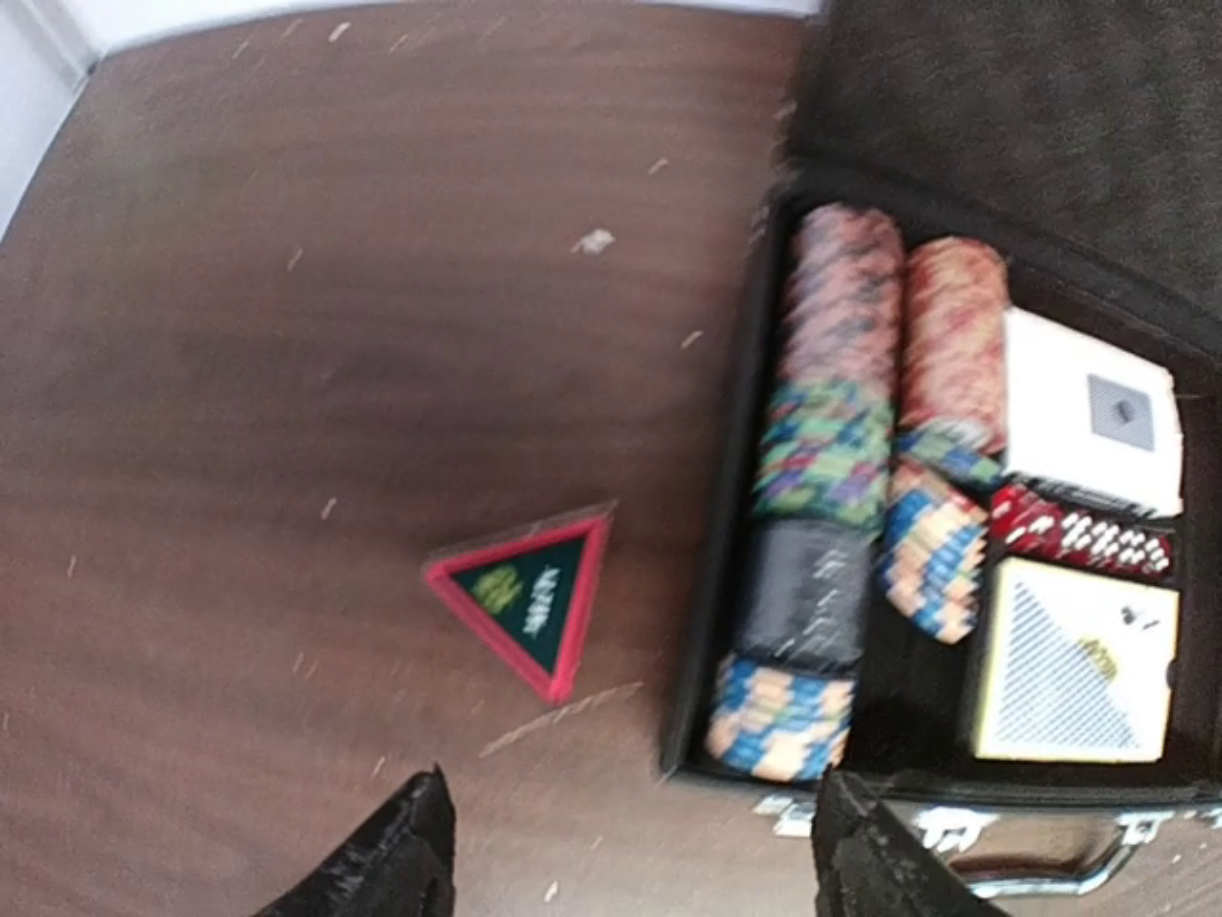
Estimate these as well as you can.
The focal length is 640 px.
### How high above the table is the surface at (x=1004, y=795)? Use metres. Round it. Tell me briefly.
The surface at (x=1004, y=795) is 0.03 m above the table.

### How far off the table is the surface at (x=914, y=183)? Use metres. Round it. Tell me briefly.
Measured up from the table, the surface at (x=914, y=183) is at 0.04 m.

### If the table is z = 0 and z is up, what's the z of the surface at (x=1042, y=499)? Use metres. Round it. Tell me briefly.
Measured up from the table, the surface at (x=1042, y=499) is at 0.02 m.

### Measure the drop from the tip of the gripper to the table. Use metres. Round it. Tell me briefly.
The fingertips are 0.11 m off the table.

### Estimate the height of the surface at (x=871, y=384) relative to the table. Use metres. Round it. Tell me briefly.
The surface at (x=871, y=384) is 0.04 m above the table.

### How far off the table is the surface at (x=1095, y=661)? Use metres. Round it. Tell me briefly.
Relative to the table, the height of the surface at (x=1095, y=661) is 0.03 m.

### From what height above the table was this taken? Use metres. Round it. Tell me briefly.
The lens's height over the table is 0.21 m.

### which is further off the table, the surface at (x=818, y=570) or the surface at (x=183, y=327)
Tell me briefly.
The one that's higher is the surface at (x=818, y=570).

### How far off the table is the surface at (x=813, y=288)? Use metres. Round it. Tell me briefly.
Relative to the table, the height of the surface at (x=813, y=288) is 0.04 m.

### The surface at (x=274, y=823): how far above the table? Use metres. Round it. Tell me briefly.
Measured up from the table, the surface at (x=274, y=823) is at 0.00 m.

